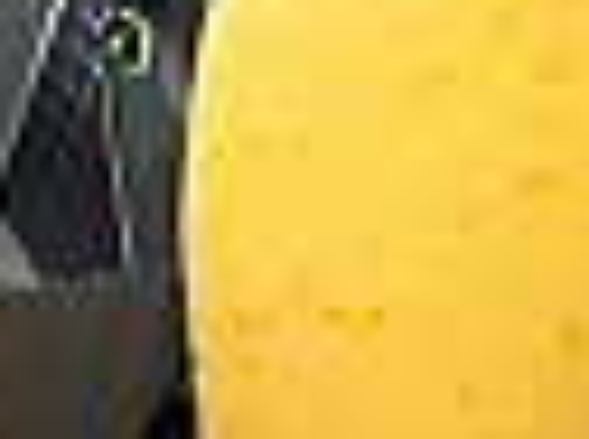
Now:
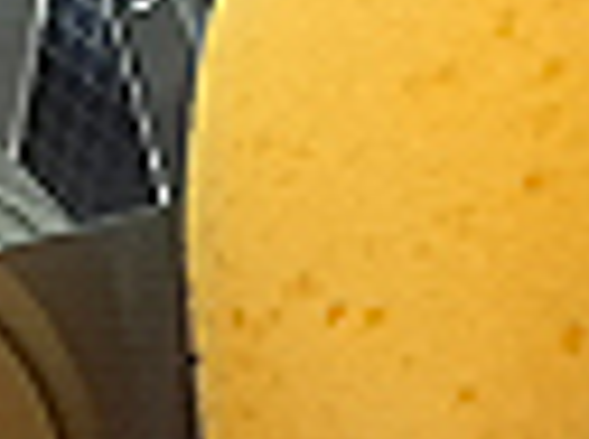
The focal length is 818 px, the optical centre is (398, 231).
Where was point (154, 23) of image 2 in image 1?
[140, 89]
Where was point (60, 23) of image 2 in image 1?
[54, 78]
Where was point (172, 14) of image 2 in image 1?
[158, 82]
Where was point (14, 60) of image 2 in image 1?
[5, 106]
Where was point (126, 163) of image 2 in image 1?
[100, 224]
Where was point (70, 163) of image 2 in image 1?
[46, 214]
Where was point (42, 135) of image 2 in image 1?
[22, 182]
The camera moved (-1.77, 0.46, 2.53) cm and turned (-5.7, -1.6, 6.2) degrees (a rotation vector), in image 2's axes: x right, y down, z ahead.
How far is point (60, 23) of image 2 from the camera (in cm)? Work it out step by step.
Same point in image 1: (54, 78)
Lens distortion: small
Corrected for the turn = (54, 78) rotated by (5.7, 1.6, -6.2) degrees = (54, 32)
Shift in y = 32 - 23 = 9 px, too small to triangulate
Depth ~ 112.3 cm
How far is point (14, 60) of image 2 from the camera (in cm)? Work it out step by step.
Same point in image 1: (5, 106)
Lens distortion: small
Corrected for the turn = (5, 106) rotated by (5.7, 1.6, -6.2) degrees = (10, 66)
Shift in y = 66 - 60 = 6 px, too small to triangulate
Depth ~ 114.5 cm
